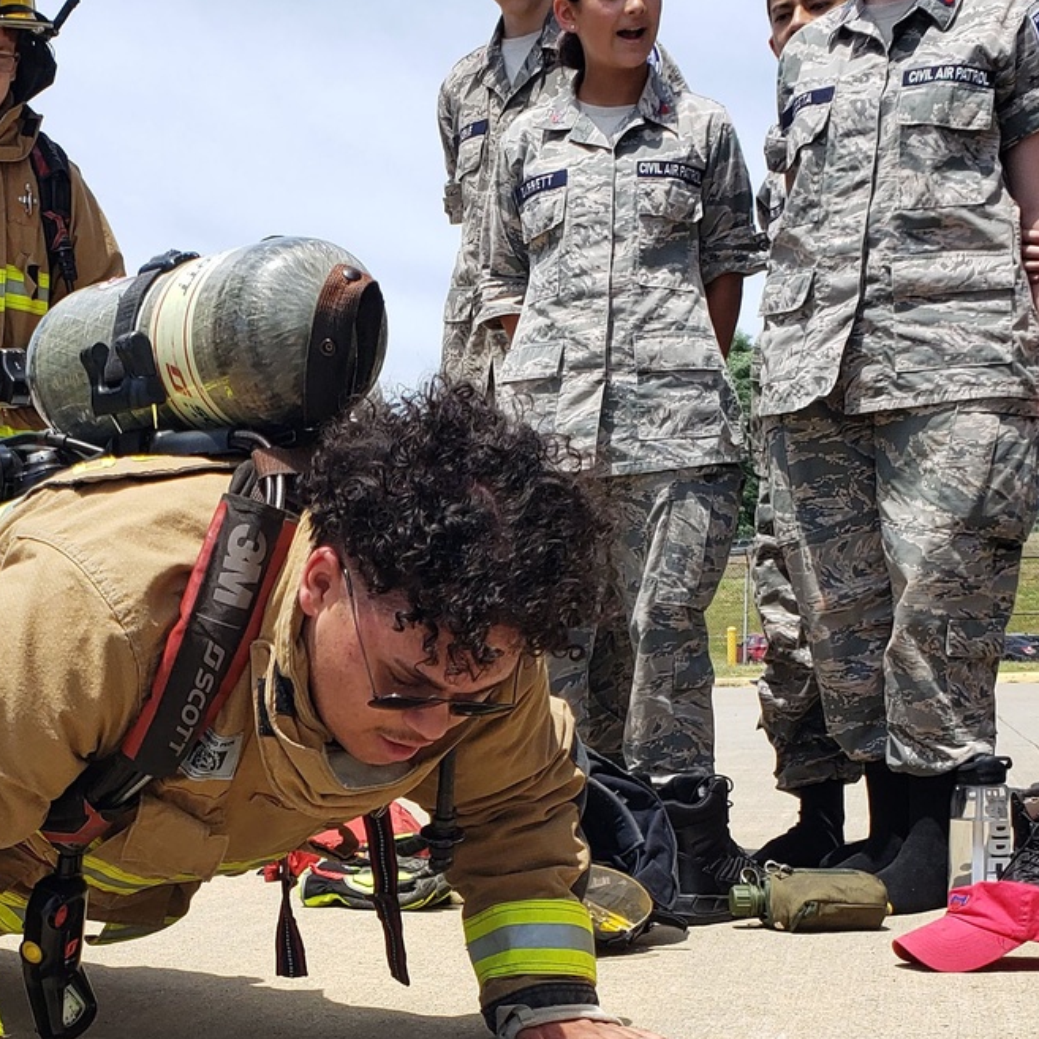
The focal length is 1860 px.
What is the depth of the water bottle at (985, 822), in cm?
414.1
